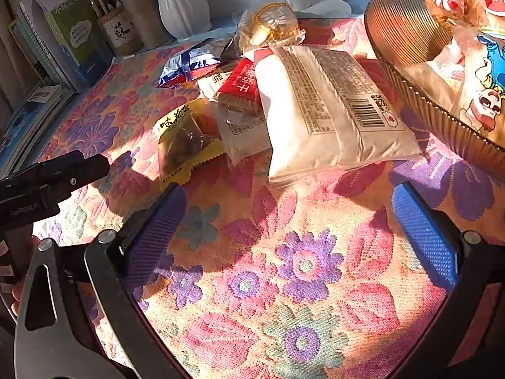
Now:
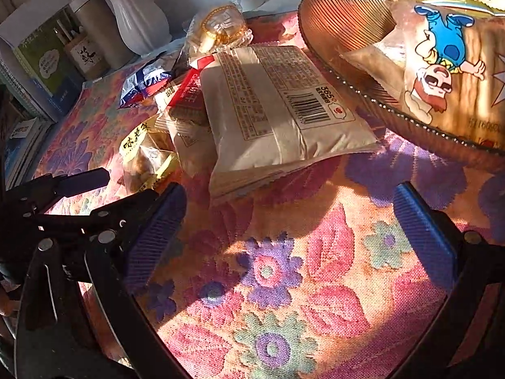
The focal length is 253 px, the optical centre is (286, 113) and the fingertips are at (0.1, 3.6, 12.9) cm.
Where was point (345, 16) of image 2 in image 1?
[398, 31]
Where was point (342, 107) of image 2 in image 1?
[394, 116]
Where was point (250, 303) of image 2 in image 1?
[285, 295]
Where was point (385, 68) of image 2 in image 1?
[434, 86]
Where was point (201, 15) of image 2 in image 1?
[254, 8]
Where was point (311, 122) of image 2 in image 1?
[369, 126]
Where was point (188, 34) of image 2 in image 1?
[240, 25]
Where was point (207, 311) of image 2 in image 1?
[237, 301]
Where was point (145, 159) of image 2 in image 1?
[185, 141]
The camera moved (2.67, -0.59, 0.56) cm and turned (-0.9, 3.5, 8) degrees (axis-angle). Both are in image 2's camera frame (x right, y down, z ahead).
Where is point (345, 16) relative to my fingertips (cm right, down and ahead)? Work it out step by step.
Same point in image 1: (398, 31)
Lens distortion: too large to triangulate
Depth ≈ 20.8 cm
Right of the camera ≈ 5.2 cm
Down from the camera ≈ -8.6 cm
Offset = (right, down, depth) - fingertips = (5.2, -8.6, 20.8) - (0.1, 3.6, 12.9) = (5.1, -12.2, 7.9) cm
Would the fingertips close on that exact spot? no
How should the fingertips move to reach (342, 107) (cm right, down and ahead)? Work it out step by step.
Same point in image 1: (394, 116)
Lens distortion: too large to triangulate
Depth ≈ 15.8 cm
Right of the camera = (x - centre x) · depth / focal length = (342 - 286) · 15.8 / 253 = 3.5 cm
Down from the camera = (y - centre y) · depth / focal length = (107 - 113) · 15.8 / 253 = -0.4 cm
Offset = (right, down, depth) - fingertips = (3.5, -0.4, 15.8) - (0.1, 3.6, 12.9) = (3.4, -4.0, 2.9) cm
Would the fingertips close on that exact spot? no
